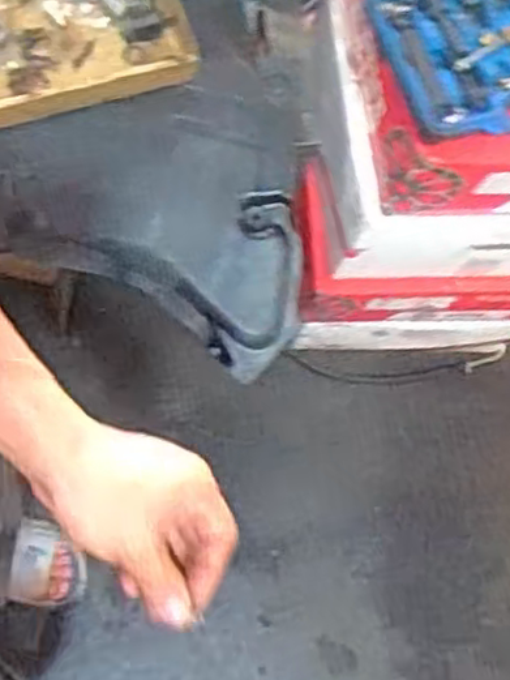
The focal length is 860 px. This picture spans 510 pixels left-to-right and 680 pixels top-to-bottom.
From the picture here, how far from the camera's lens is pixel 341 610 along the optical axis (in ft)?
5.351

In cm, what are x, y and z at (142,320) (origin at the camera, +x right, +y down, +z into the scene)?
(-21.1, -4.0, 162.4)

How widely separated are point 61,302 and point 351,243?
61.6cm

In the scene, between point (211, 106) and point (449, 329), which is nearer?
point (211, 106)

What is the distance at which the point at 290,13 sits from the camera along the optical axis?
120.7cm

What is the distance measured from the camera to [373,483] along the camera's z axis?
5.542 ft

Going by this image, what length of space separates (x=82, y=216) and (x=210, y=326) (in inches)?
8.98

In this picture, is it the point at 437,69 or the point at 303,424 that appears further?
the point at 303,424

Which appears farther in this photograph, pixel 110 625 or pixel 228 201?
pixel 110 625

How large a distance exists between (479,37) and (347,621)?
1059mm

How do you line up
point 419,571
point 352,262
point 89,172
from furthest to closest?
point 419,571 > point 352,262 > point 89,172

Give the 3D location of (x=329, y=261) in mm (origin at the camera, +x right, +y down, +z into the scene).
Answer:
(112, -121, 1301)

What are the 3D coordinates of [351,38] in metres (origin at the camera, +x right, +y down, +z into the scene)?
(0.141, -0.433, 1.189)

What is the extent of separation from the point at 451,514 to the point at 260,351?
0.724 meters

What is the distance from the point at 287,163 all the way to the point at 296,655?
890mm

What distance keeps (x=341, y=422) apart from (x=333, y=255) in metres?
0.497

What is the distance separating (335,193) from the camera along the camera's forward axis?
3.857ft

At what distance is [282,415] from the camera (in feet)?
5.480

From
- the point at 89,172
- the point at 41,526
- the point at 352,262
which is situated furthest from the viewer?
the point at 41,526

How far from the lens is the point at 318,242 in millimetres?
1273

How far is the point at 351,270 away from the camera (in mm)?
1315

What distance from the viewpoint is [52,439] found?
51.7cm

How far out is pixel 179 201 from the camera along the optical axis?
113.6cm
